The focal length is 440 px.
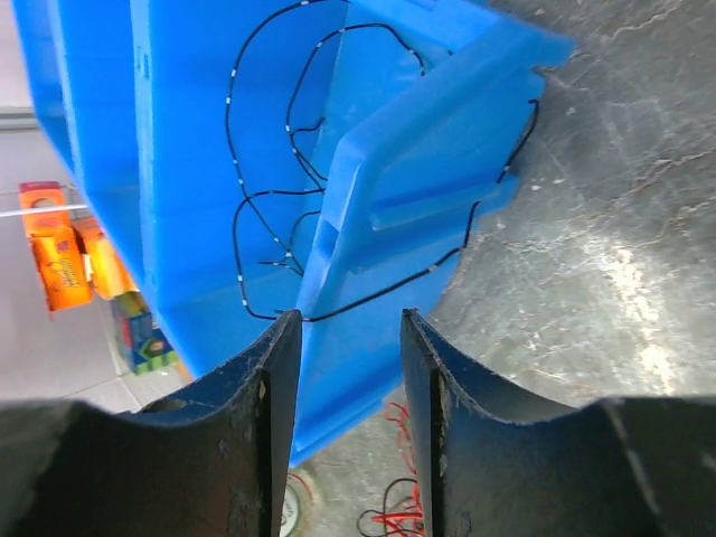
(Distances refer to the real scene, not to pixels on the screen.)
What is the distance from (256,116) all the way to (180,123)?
0.043 metres

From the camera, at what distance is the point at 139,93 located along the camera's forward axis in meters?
0.212

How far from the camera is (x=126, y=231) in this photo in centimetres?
35.5

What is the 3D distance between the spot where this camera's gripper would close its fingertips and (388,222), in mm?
38

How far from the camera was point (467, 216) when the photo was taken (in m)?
0.178

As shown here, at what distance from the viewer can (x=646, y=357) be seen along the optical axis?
180 mm

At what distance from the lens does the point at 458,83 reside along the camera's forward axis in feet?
0.411

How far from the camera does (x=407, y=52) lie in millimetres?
222

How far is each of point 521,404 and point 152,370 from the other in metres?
0.656

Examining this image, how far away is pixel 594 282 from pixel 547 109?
0.077 metres

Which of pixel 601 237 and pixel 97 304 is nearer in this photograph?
pixel 601 237

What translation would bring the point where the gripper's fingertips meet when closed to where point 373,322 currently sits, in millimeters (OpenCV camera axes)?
(10, 6, 46)

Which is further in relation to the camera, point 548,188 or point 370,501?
point 370,501

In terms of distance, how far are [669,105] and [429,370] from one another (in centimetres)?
13.8

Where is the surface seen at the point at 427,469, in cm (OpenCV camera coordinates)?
(1.6, 4.5, 9.7)

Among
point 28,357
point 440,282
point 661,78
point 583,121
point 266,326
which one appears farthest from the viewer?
point 28,357

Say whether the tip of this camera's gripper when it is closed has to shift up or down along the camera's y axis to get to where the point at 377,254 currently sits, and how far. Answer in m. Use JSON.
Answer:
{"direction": "up", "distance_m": 0.023}

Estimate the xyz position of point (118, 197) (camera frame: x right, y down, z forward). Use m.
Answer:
(-0.202, -0.061, 0.369)

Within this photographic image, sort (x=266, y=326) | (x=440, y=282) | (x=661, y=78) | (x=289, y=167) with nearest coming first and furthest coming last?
(x=661, y=78) < (x=440, y=282) < (x=289, y=167) < (x=266, y=326)

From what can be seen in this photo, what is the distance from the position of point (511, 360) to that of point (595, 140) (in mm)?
115

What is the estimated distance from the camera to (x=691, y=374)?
17.0 cm

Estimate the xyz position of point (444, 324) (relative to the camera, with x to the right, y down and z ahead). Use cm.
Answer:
(5.2, 3.3, 25.8)

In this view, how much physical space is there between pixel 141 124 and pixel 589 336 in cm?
23.9

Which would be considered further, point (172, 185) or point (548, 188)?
point (172, 185)

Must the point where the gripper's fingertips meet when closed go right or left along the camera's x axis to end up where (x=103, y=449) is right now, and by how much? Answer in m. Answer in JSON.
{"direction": "left", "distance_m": 0.020}

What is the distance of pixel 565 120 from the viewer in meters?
0.180

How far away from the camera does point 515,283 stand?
0.217 metres
